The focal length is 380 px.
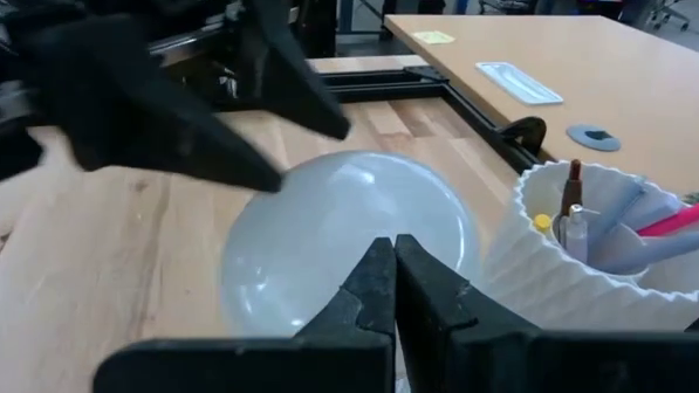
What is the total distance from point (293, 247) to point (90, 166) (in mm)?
84

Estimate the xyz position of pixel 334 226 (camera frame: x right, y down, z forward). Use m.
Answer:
(-0.006, 0.011, 0.140)

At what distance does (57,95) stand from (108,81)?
15 millimetres

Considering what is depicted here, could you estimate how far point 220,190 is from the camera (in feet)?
1.35

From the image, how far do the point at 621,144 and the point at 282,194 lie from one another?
0.59 metres

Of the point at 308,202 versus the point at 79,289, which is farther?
the point at 79,289

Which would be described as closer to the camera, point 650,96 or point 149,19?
point 149,19

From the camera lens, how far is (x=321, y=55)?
2.51m

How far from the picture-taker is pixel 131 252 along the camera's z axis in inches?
13.28

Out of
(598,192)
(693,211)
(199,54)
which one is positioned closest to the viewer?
(199,54)

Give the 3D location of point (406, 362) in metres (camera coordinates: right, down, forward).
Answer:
(0.013, 0.038, 0.086)

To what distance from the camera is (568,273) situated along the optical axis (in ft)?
0.63

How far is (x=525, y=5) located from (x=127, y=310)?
411.0 cm

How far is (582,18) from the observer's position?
3.768ft

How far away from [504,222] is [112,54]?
8.79 inches

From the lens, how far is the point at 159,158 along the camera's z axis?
0.14 m

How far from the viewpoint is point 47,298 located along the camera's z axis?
0.971 feet

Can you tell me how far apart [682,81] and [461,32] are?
1.574ft

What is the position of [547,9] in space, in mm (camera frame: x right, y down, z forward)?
(1431, -1350, 2666)

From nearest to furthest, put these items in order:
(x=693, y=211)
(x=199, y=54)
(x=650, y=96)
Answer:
(x=199, y=54) < (x=693, y=211) < (x=650, y=96)

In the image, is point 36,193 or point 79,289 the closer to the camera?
point 79,289

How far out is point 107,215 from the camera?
370mm

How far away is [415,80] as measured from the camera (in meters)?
0.64
